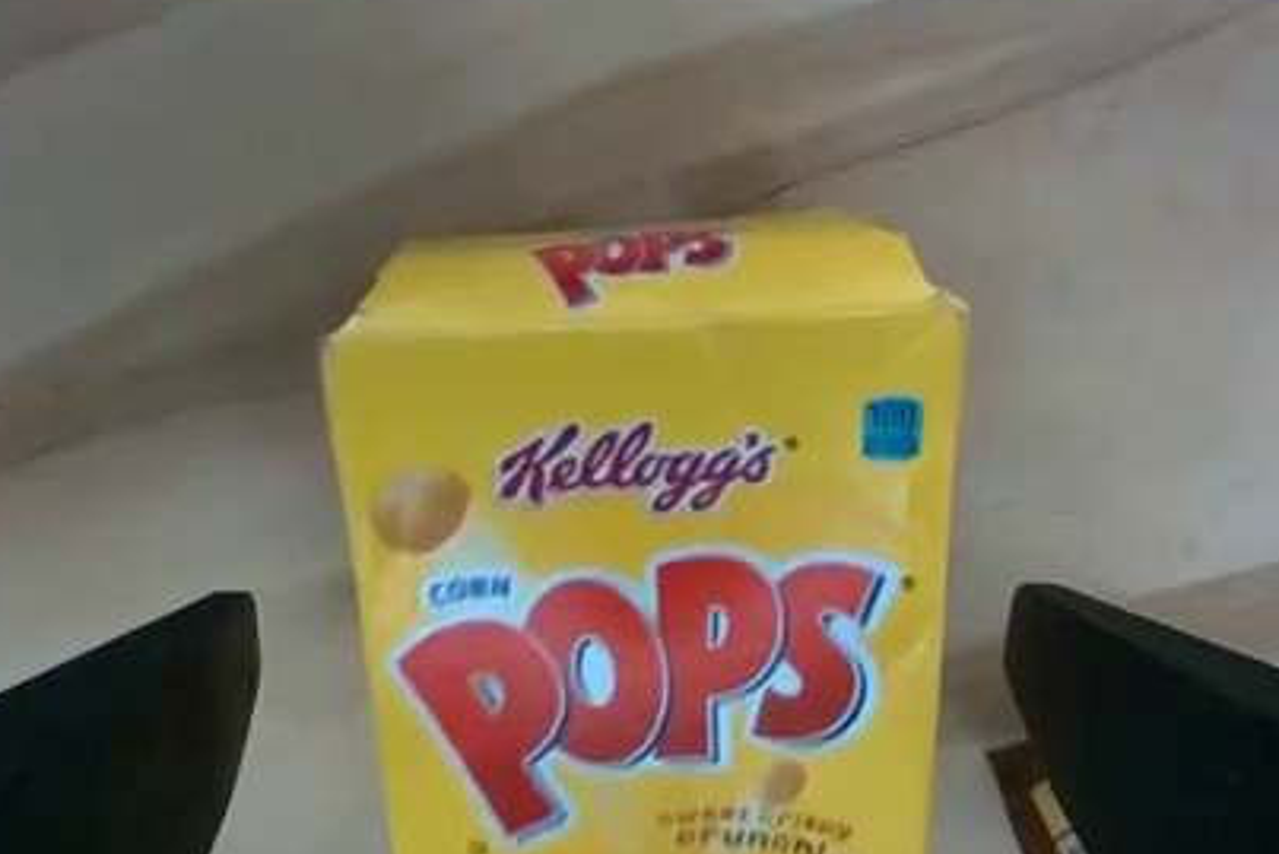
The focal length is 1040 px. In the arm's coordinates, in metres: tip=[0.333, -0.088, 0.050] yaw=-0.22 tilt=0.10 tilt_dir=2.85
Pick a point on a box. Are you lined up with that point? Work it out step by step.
Box: at (645, 601)
Going straight down, the gripper lands at: (664, 567)
Gap right in the image ≈ -0.002 m
Gap up in the image ≈ -0.005 m
Image right, in the arm's axes = (cos(yaw), sin(yaw)) = (cos(-0.22), sin(-0.22)) = (0.976, -0.218)
Image up, in the arm's axes = (-sin(yaw), cos(yaw)) = (0.218, 0.976)
Move = gap right × image right + gap up × image up = -0.002 × (0.976, -0.218) + (-0.005) × (0.218, 0.976) = (-0.003, -0.004) m
New position = tip + move = (0.333, -0.088) + (-0.003, -0.004) = (0.330, -0.092) m
Length of the move = √((-0.003)² + (-0.004)²) = 0.005 m
Lined up (within 0.02 m)? 0.005 < 0.02, so yes
